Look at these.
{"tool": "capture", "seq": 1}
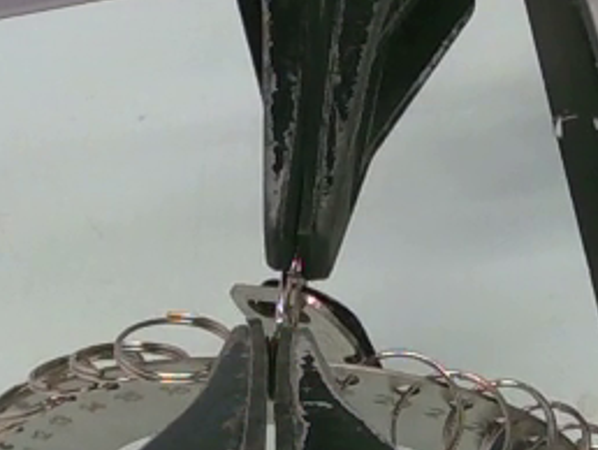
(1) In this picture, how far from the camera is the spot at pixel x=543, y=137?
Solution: roughly 0.576 m
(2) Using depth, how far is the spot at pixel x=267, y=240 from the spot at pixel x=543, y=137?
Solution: roughly 0.450 m
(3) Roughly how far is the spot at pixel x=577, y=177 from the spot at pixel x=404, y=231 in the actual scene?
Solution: roughly 0.110 m
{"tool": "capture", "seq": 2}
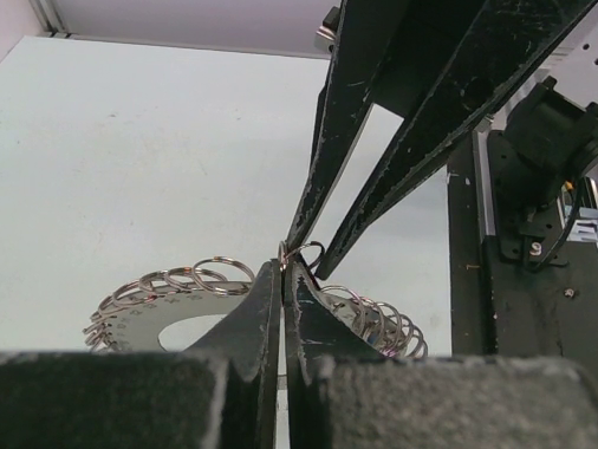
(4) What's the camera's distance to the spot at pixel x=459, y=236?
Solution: roughly 0.528 m
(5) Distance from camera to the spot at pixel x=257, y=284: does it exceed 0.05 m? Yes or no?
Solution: yes
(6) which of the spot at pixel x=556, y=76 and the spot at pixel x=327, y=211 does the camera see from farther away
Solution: the spot at pixel x=327, y=211
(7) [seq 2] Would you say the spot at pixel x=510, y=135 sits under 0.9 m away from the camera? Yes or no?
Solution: yes
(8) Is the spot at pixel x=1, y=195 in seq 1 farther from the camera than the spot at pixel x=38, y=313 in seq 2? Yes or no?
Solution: yes
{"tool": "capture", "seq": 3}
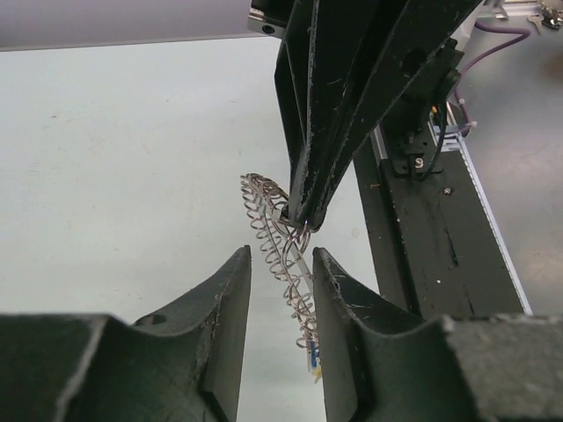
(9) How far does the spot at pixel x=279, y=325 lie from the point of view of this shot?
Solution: roughly 0.391 m
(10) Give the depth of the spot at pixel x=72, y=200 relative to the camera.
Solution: roughly 0.474 m
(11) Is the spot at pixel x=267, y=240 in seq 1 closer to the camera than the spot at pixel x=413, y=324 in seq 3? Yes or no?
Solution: no
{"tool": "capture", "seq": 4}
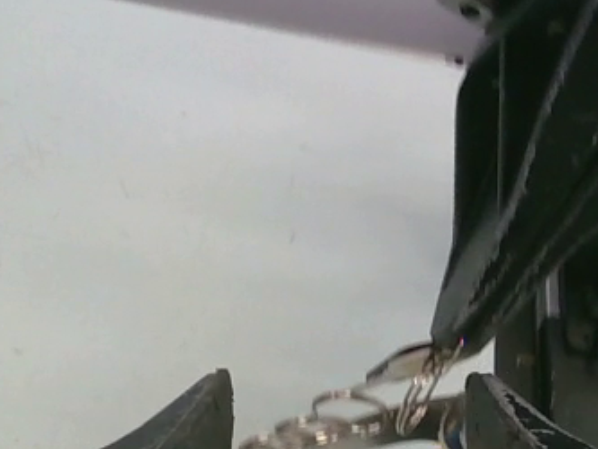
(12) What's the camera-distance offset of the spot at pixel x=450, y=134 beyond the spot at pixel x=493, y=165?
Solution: roughly 0.475 m
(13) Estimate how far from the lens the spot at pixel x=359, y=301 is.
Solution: roughly 0.523 m
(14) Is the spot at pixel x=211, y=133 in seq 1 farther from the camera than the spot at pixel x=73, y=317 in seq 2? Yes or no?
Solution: yes
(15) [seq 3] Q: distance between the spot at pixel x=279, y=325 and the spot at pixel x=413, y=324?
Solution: roughly 0.337 m
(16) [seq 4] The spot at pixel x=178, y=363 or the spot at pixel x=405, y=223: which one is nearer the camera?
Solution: the spot at pixel x=178, y=363
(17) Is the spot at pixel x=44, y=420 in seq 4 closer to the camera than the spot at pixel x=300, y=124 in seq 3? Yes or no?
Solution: no
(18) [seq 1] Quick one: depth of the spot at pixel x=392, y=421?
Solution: roughly 0.189 m
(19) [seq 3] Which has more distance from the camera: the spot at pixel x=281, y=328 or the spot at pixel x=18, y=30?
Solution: the spot at pixel x=18, y=30
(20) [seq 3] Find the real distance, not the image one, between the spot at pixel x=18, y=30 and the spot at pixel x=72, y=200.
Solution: roughly 0.456 m
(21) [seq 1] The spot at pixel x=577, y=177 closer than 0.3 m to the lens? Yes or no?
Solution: no
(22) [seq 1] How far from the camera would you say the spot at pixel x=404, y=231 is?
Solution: roughly 0.550 m
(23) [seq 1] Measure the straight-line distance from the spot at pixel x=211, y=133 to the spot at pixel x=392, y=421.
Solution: roughly 0.468 m
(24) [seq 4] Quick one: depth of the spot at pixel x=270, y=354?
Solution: roughly 0.485 m
